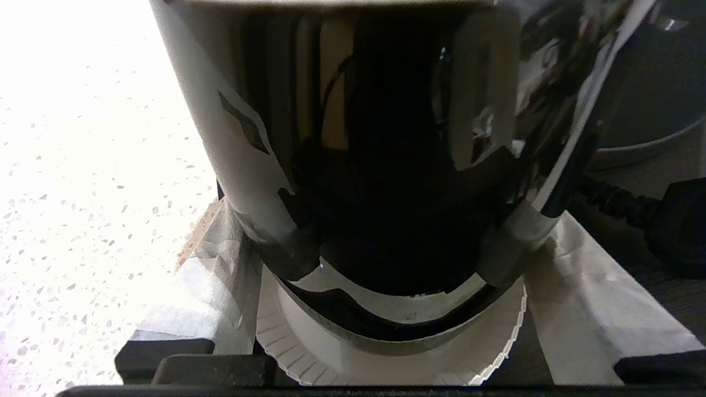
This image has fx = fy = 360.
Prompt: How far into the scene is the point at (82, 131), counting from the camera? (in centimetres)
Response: 20.2

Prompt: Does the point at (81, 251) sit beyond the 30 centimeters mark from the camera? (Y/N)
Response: N

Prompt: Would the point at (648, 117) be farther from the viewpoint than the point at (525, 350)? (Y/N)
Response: Y

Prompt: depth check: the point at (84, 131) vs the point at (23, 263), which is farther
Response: point at (84, 131)

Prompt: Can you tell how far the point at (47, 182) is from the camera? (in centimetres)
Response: 18.9

